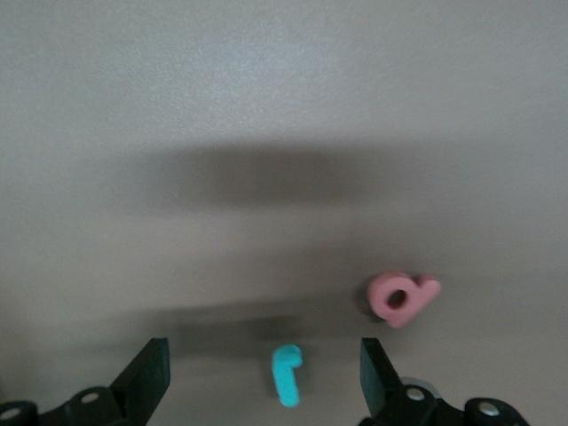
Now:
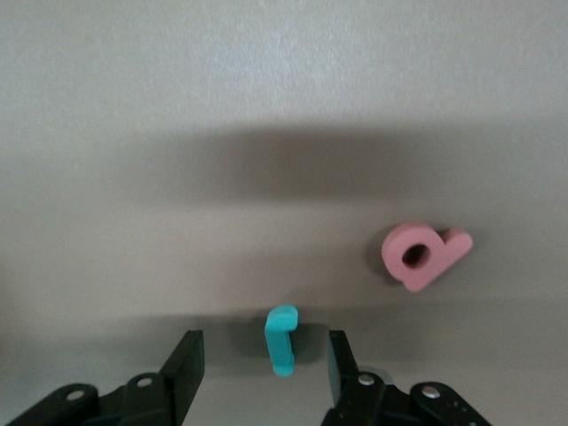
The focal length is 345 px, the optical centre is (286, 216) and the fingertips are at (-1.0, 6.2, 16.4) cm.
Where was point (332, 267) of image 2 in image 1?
[327, 310]
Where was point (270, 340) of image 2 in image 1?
[276, 373]
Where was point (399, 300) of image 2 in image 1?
[385, 335]
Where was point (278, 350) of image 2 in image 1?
[284, 382]
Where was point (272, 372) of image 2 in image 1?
[280, 402]
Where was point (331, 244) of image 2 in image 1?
[326, 291]
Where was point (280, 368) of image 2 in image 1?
[286, 399]
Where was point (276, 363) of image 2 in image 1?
[283, 394]
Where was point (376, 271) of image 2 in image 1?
[364, 310]
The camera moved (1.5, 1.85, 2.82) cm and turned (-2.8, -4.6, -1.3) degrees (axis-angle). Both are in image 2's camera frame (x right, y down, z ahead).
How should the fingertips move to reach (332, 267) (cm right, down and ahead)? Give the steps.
Same point in image 1: (327, 310)
Lens distortion: small
With the camera's turn undone = (327, 310) rotated by (2.8, 4.6, 1.3) degrees = (353, 294)
Parallax in y = 294 - 267 = 27 px
Pixels from centre = 294 - 216 = 78 px
Depth = (focal length × move down - pixels from centre × move ahead) / parallax = (345 × 1.85 - 78 × 2.82) / 27 = (638.25 - 219.96) / 27 = 418.29 / 27 = 15.5 cm
Right of the camera = (x - centre x) × depth / focal length = (332 - 286) × 15.5 / 345 = 2.1 cm
Down from the camera = (y - centre y) × depth / focal length = (267 - 216) × 15.5 / 345 = 2.3 cm
Offset = (right, down, depth) - fingertips = (2.1, 2.3, 15.5) - (-1.0, 6.2, 16.4) = (3.1, -3.9, -0.9) cm
Between the fingers? no
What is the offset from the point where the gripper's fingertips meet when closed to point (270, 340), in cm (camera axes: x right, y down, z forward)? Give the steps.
Same point in image 1: (276, 373)
Lens distortion: small
With the camera's turn undone = (276, 373) rotated by (2.8, 4.6, 1.3) degrees = (300, 353)
Parallax in x = 300 - 270 = 30 px
Pixels from centre = 300 - 286 = 14 px
Depth = (focal length × move right - pixels from centre × move ahead) / parallax = (345 × 1.5 - 14 × 2.82) / 30 = (517.5 - 39.48) / 30 = 478.02 / 30 = 15.9 cm
Right of the camera = (x - centre x) × depth / focal length = (270 - 286) × 15.9 / 345 = -0.7 cm
Down from the camera = (y - centre y) × depth / focal length = (340 - 216) × 15.9 / 345 = 5.7 cm
Offset = (right, down, depth) - fingertips = (-0.7, 5.7, 15.9) - (-1.0, 6.2, 16.4) = (0.3, -0.5, -0.5) cm
Between the fingers? yes
